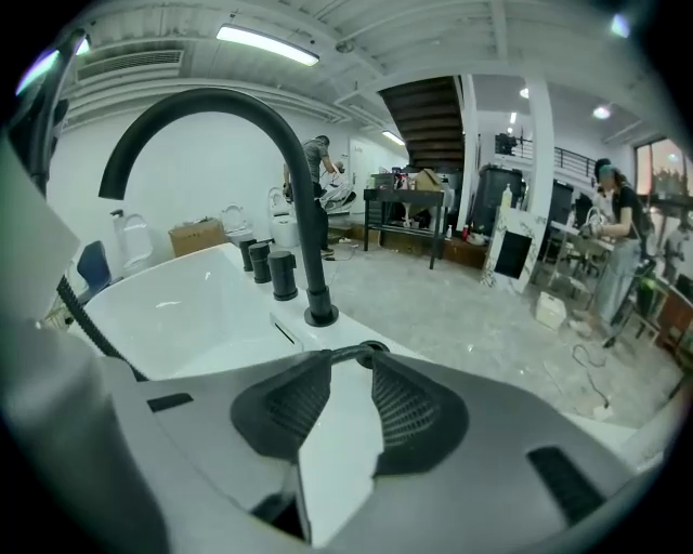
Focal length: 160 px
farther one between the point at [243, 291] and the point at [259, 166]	the point at [259, 166]
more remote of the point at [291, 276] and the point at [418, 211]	the point at [418, 211]
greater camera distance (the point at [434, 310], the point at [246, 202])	the point at [246, 202]
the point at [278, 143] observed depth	13.4 cm
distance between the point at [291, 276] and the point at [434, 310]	114.4 cm
